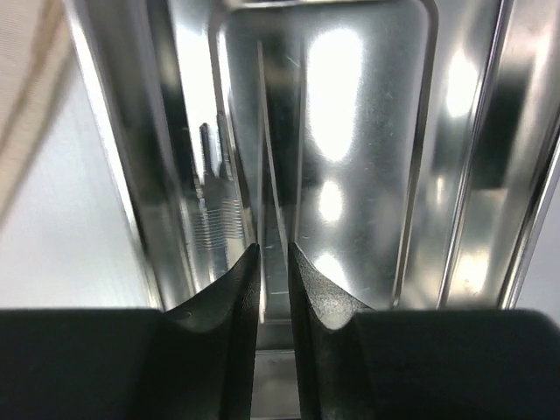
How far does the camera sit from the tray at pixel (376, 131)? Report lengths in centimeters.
15.5 centimeters

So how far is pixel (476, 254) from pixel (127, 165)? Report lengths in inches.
6.8 inches

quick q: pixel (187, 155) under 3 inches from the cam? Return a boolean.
false

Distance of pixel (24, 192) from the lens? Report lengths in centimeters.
16.7 centimeters

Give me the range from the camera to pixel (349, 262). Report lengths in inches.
7.4 inches

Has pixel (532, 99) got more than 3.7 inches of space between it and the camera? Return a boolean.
true

